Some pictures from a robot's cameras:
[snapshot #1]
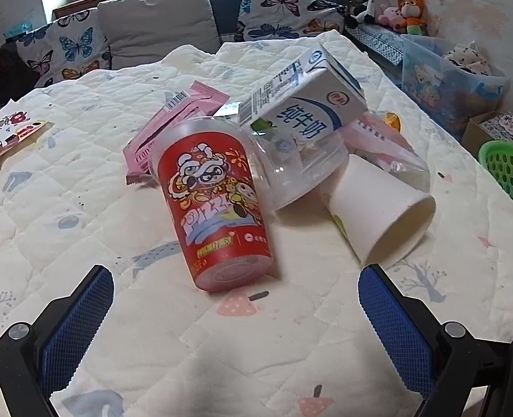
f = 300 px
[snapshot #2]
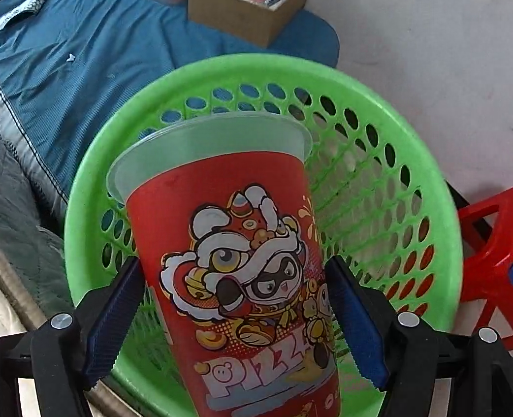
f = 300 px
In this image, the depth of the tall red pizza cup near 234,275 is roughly 0.087 m.
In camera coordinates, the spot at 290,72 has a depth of 0.223 m.
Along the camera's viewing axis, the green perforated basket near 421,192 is 0.219 m out.
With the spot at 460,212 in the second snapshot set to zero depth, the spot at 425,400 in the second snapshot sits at -0.667 m.
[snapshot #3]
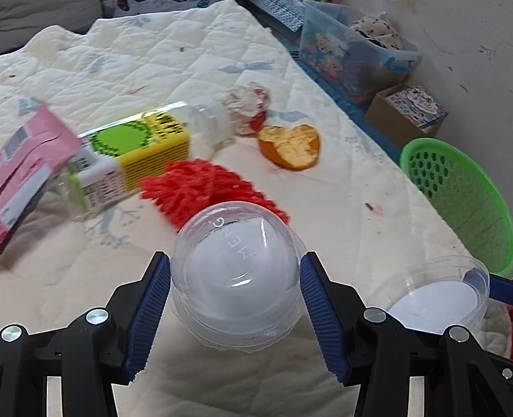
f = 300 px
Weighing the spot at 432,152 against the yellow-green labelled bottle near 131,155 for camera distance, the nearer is the yellow-green labelled bottle near 131,155.
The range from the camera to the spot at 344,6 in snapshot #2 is 0.621 m.
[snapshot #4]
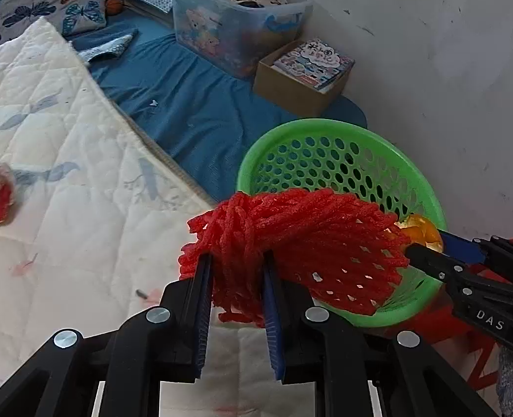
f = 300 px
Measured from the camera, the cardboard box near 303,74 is 0.816 m away.
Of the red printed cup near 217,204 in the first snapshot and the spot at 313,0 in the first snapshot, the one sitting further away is the spot at 313,0 in the first snapshot.
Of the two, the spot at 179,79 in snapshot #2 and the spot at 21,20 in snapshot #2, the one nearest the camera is the spot at 179,79 in snapshot #2.
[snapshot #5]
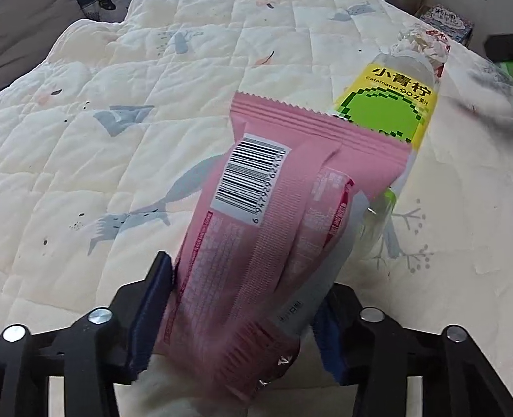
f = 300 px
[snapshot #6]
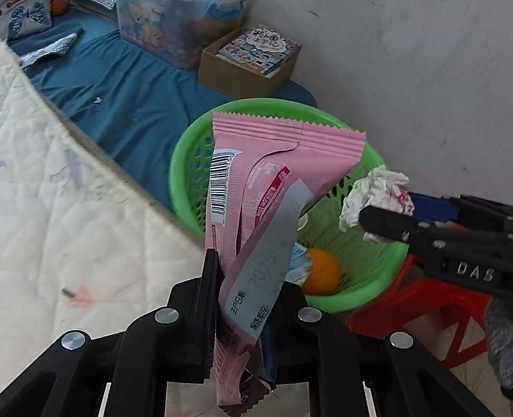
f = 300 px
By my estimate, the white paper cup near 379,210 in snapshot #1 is 0.199 m from the camera.
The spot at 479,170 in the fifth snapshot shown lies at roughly 0.176 m from the camera.
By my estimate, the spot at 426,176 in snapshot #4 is 0.887 m from the camera.
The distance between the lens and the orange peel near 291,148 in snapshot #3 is 0.289 m.
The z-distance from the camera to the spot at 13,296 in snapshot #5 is 0.138 m.
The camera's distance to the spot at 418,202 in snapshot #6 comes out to 0.218 m.
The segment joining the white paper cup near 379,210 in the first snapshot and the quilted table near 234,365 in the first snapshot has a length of 0.143 m.
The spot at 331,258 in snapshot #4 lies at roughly 0.125 m from the camera.
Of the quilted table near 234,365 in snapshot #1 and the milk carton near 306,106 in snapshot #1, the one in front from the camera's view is the quilted table.
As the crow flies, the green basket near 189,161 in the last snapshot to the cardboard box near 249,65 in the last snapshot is 0.600 m.
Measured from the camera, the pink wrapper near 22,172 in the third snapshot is 0.159 m away.
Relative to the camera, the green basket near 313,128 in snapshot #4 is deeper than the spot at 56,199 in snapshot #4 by 0.167 m.
